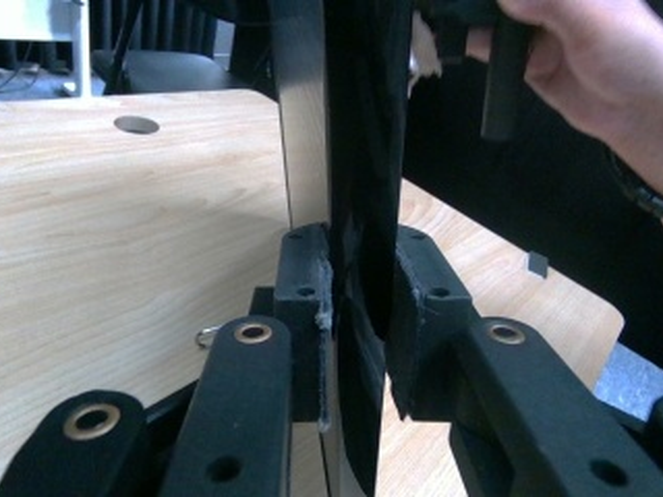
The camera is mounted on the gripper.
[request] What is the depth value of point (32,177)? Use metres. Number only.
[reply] 0.376
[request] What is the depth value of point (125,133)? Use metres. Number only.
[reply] 0.486
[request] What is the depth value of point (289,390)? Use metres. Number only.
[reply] 0.060
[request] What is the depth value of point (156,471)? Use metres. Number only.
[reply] 0.059
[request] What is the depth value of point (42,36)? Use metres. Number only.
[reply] 1.624
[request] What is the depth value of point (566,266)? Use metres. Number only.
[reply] 1.212
